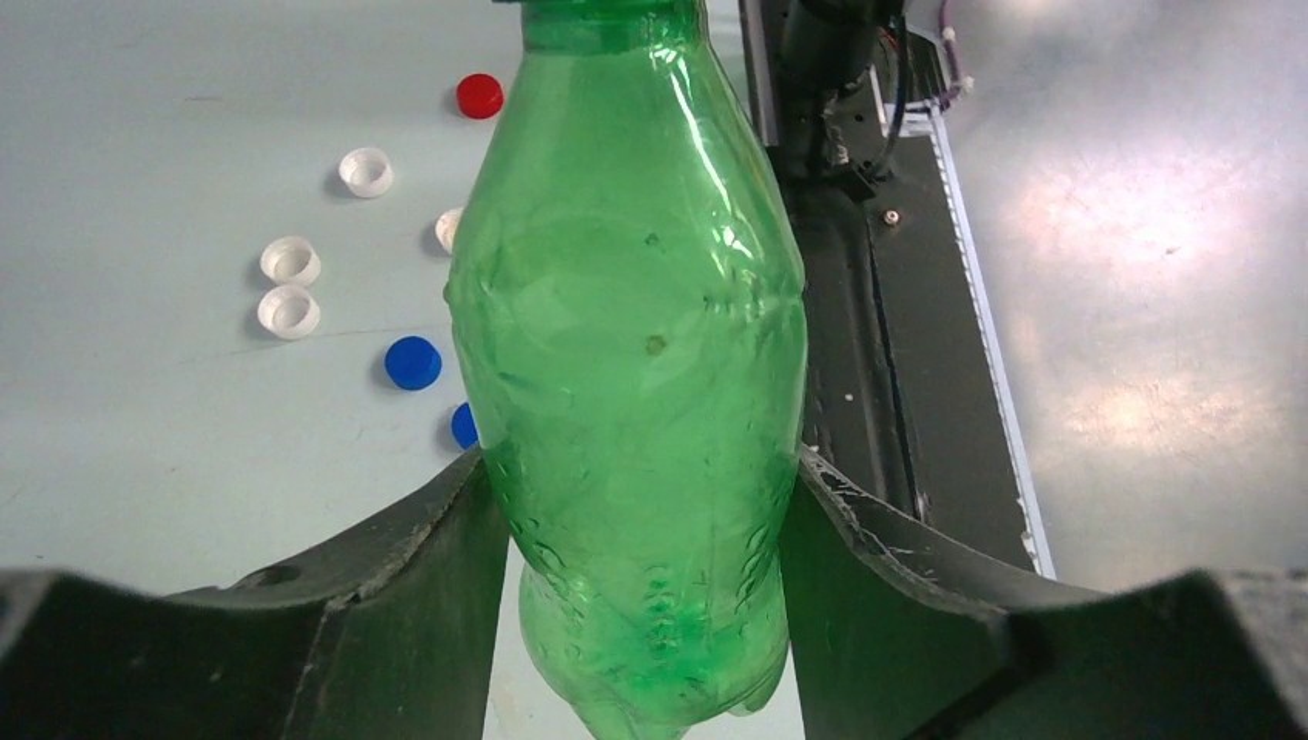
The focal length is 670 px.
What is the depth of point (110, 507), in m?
0.355
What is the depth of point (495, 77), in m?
0.477
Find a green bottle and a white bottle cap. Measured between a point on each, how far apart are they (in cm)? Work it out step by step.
Green bottle: at (623, 289), depth ≈ 8.7 cm
White bottle cap: at (287, 312), depth ≈ 39.8 cm
Difference across the image ≈ 22.1 cm
Depth difference = 39.8 - 8.7 = 31.1 cm
Straight-line distance = sqrt(difference across the image^2 + depth difference^2) = sqrt(22.1^2 + 31.1^2) = 38.2 cm
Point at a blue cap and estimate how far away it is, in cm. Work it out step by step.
Pixel: (411, 355)
Opposite edges: (388, 375), (437, 351)
Apparent size = sqrt((437 - 388)^2 + (375 - 351)^2) = 55 px
Physical size ≈ 3.0 cm
Distance = focal length * physical size / apparent size = 670 * 3.0 / 55 = 36.5 cm
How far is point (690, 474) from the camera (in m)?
0.098
